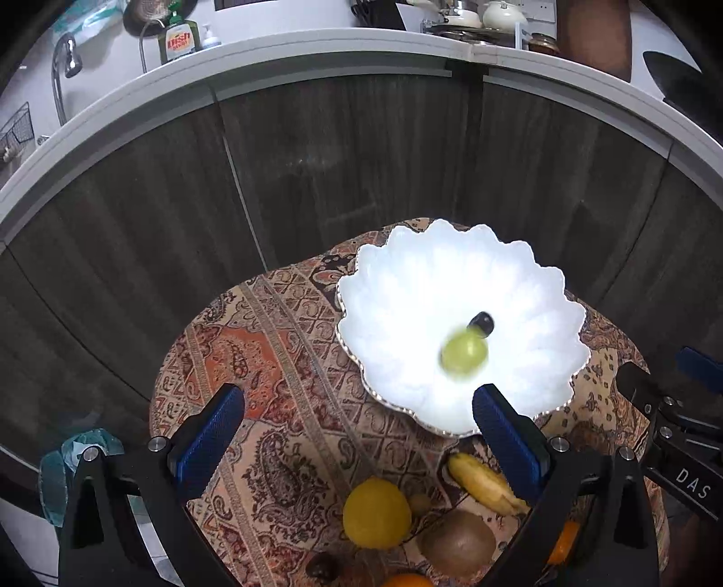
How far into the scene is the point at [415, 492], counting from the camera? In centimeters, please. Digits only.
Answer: 20.9
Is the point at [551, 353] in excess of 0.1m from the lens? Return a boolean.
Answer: True
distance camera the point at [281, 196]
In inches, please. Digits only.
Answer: 15.2
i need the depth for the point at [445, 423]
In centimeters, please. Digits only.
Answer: 20.9
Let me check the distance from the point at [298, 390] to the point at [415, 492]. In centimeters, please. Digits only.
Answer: 16.0
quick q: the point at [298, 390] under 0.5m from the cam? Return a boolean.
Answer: True
